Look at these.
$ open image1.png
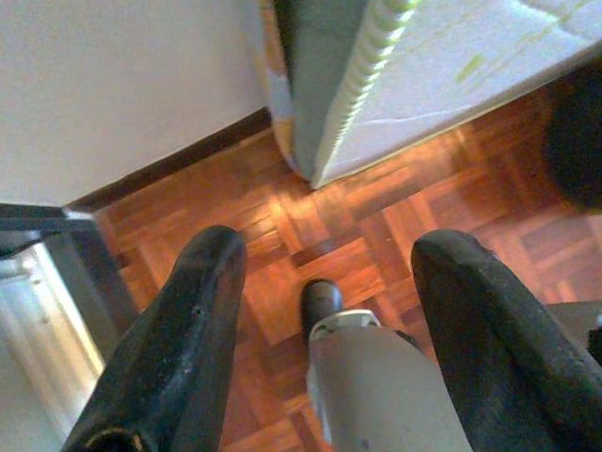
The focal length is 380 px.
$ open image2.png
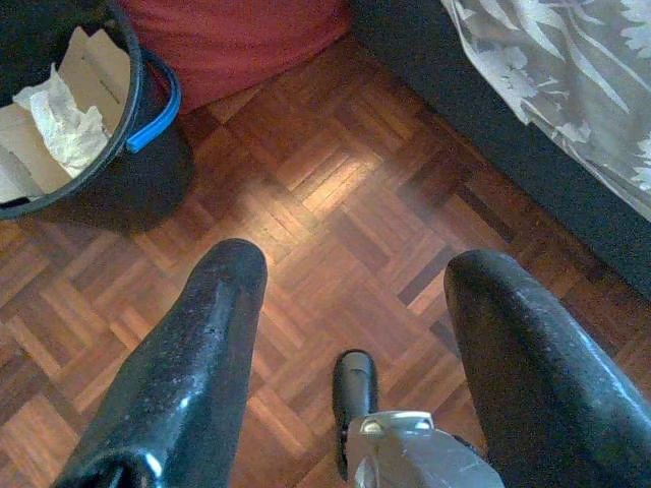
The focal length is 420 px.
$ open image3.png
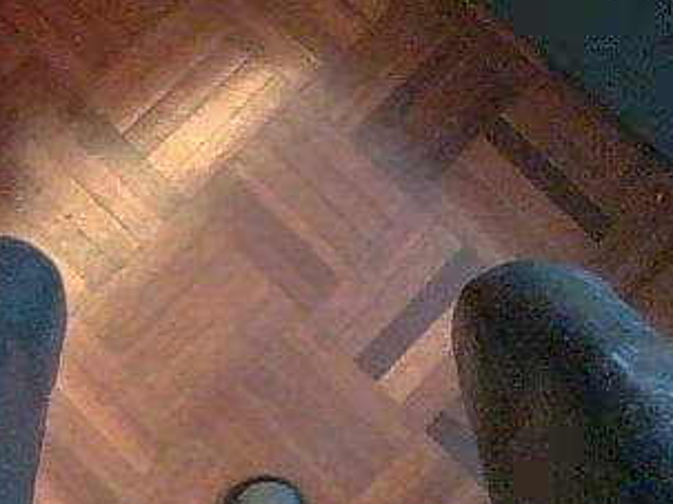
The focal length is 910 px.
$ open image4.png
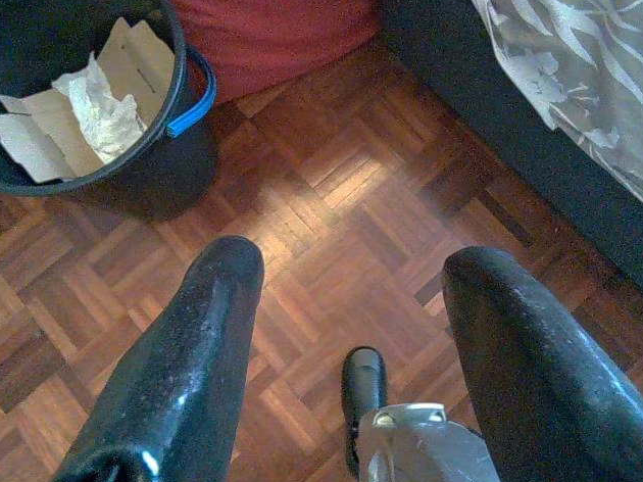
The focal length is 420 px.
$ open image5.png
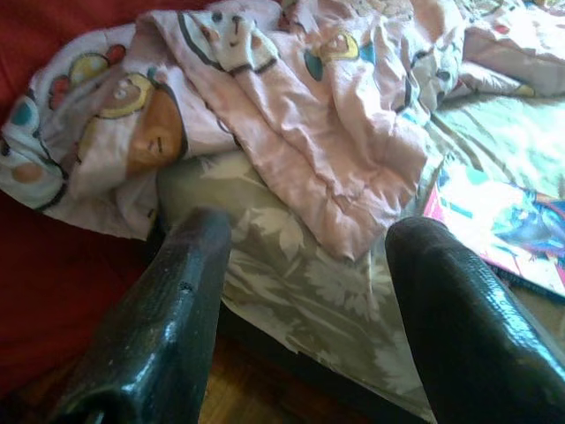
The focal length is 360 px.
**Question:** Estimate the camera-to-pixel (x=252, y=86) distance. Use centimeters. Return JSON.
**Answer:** {"answer_cm": 44.1}

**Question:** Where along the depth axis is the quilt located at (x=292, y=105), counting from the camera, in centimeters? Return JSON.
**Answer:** {"answer_cm": 44.2}

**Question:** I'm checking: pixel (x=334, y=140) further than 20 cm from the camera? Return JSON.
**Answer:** {"answer": true}

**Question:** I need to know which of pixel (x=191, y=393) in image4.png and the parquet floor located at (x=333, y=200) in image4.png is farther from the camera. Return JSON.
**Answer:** {"answer": "parquet floor located at (x=333, y=200) in image4.png"}

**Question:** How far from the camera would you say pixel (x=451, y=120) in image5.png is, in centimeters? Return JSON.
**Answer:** {"answer_cm": 54.9}

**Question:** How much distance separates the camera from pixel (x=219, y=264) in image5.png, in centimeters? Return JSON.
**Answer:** {"answer_cm": 8.5}

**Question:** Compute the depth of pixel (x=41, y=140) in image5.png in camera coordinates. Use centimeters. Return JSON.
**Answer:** {"answer_cm": 42.3}

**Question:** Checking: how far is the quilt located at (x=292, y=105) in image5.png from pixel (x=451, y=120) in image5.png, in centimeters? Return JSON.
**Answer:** {"answer_cm": 27.1}

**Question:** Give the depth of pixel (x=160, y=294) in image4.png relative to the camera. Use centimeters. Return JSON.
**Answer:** {"answer_cm": 69.5}

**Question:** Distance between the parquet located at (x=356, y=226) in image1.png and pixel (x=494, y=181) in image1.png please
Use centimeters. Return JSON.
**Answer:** {"answer_cm": 25.6}

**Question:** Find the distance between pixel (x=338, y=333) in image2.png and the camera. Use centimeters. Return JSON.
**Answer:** {"answer_cm": 66.6}

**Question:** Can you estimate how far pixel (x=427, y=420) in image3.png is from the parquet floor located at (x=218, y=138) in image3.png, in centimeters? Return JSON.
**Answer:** {"answer_cm": 26.4}

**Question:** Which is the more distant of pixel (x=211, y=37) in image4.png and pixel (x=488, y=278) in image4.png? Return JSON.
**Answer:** {"answer": "pixel (x=211, y=37) in image4.png"}

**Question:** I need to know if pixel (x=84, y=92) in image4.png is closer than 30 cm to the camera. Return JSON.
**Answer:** {"answer": false}

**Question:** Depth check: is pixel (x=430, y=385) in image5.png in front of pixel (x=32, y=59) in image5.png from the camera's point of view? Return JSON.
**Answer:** {"answer": true}

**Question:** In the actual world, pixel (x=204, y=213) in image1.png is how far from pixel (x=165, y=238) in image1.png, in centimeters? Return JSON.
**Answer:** {"answer_cm": 8.0}

